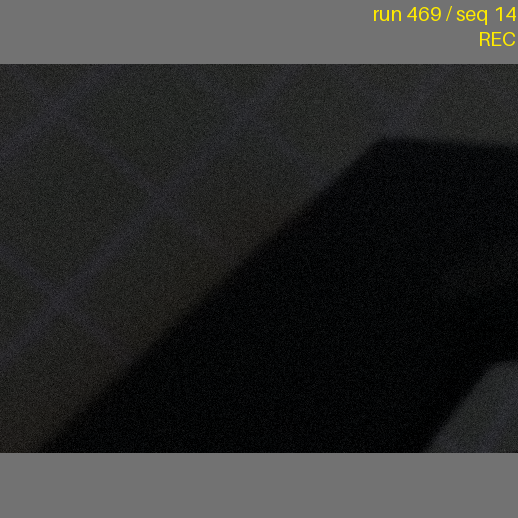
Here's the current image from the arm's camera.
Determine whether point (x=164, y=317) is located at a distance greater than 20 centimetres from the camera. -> Yes.
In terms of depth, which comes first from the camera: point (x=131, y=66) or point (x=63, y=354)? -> Point (x=63, y=354).
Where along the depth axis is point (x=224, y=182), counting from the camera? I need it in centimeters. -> About 31.8 centimetres.
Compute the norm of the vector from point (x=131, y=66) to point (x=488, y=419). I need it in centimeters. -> About 14.7 centimetres.
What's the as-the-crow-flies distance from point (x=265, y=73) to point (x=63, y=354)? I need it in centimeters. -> About 12.9 centimetres.
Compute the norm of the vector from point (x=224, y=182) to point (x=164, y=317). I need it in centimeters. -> About 5.3 centimetres.
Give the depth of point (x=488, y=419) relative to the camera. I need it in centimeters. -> About 32.2 centimetres.
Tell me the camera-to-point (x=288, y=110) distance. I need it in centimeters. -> About 34.6 centimetres.
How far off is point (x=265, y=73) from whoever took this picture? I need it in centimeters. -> About 34.9 centimetres.
